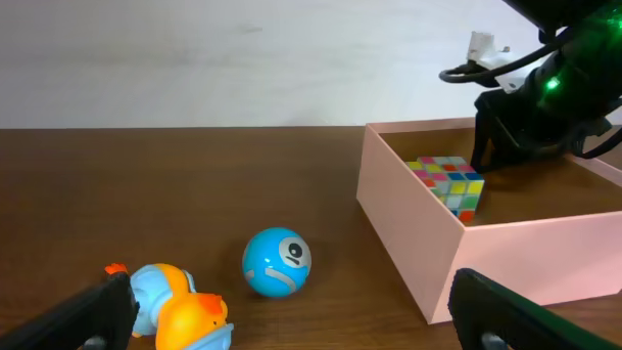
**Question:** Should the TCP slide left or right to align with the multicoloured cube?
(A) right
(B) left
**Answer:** A

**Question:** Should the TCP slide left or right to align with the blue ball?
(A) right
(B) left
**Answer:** B

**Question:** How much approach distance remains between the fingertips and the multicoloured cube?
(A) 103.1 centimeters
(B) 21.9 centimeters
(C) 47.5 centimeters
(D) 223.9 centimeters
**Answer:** B

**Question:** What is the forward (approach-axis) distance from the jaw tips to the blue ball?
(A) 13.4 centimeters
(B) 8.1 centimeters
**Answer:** A

